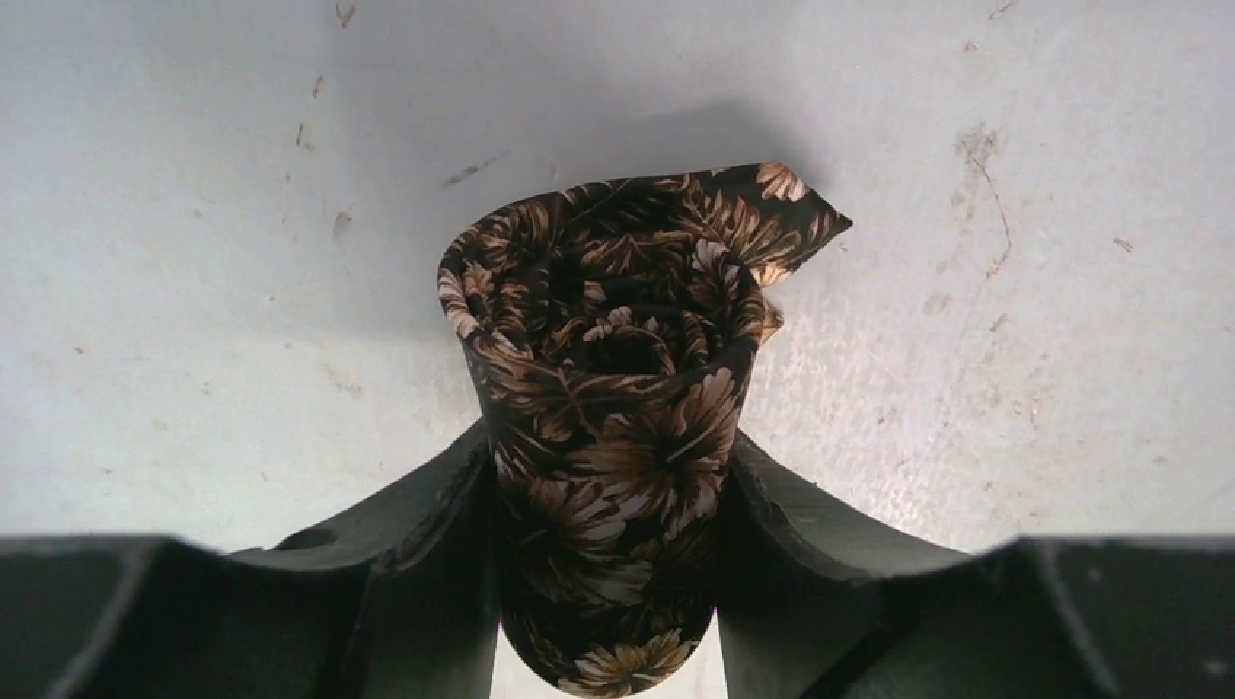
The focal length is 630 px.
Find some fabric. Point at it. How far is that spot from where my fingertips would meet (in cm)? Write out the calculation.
Where the fingertips would meet: at (611, 425), depth ~ 14.9 cm
Fabric: at (602, 280), depth ~ 12.9 cm
Forward = object depth - fingertip depth = 12.9 - 14.9 = -2.0 cm
Right of the fingertips ~ -0.2 cm
Down from the fingertips ~ -3.2 cm
Straight-line distance = sqrt(forward**2 + right**2 + down**2) = sqrt((-2.0)**2 + (-0.2)**2 + (-3.2)**2) = 3.8 cm
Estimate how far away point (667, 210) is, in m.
0.133
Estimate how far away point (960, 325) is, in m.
0.175
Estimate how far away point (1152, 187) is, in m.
0.161
